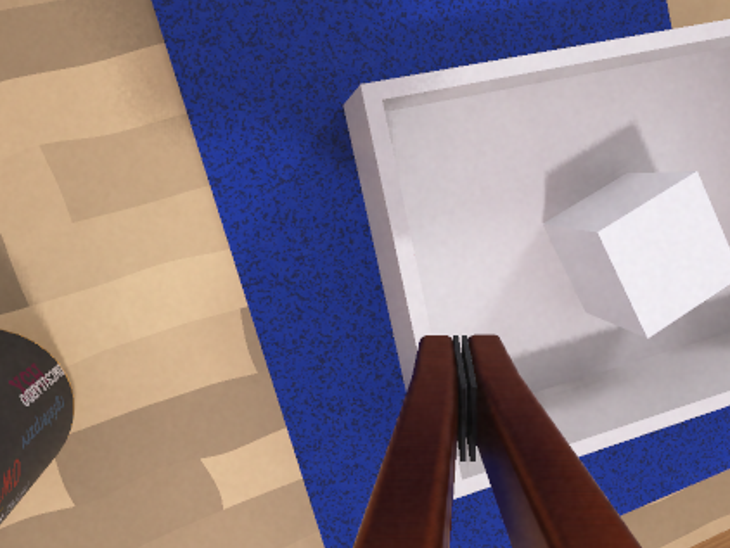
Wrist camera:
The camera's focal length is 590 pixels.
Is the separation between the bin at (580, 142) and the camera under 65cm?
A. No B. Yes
B
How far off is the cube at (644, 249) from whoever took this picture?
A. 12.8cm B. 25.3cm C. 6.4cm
B
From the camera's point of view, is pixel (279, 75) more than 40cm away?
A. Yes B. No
B
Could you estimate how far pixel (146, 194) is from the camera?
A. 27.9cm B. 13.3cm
A
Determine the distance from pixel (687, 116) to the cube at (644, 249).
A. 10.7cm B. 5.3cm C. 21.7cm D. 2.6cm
A
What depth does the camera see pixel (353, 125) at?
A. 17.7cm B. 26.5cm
B
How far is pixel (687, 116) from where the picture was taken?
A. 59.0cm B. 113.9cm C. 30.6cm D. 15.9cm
C
